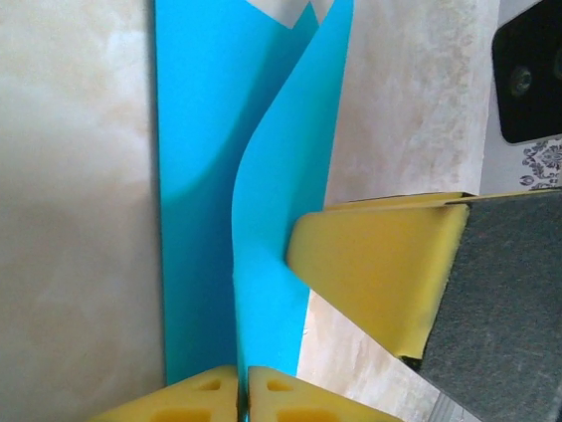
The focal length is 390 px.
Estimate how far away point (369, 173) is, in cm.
18.1
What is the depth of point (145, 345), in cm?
8.8
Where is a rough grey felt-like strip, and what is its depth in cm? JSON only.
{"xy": [496, 345], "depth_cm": 7.8}
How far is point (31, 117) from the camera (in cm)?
6.3
